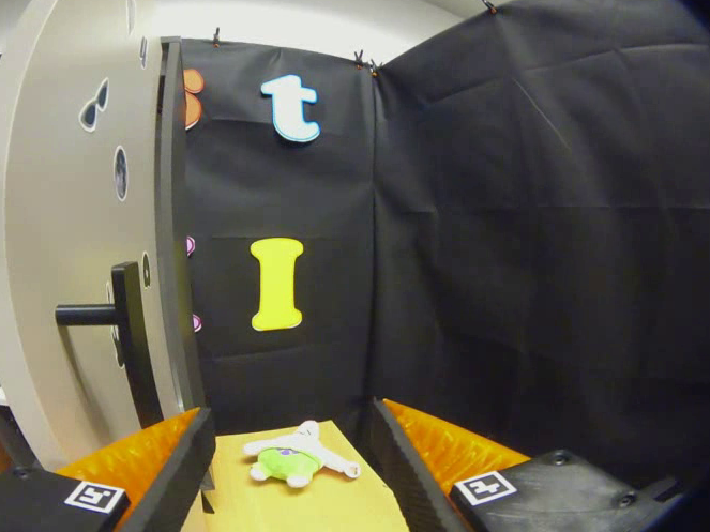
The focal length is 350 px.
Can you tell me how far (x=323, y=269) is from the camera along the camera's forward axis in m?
1.16

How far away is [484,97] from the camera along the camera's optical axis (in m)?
0.82

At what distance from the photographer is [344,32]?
1185 mm

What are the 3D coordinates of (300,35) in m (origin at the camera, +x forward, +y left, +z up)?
(1.091, 0.162, 1.039)

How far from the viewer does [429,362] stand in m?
1.07

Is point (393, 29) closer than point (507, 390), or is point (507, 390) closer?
point (507, 390)

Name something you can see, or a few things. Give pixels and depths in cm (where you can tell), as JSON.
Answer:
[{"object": "dark bar handle", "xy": [120, 319]}, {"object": "cabinet door", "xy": [55, 217]}, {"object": "small plush toy", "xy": [298, 458], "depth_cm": 57.3}]

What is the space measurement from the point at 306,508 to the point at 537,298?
2.296 feet

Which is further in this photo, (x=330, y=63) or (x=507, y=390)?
(x=330, y=63)

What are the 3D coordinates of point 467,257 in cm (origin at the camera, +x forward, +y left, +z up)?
(94.7, -31.6, 2.6)

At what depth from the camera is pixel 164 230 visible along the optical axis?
38.5 cm

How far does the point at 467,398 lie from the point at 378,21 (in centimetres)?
173.3

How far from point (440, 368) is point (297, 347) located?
0.47 meters

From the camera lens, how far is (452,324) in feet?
3.27

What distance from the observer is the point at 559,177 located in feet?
2.20

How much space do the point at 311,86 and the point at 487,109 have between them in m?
0.64

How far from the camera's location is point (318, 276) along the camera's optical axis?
1150mm
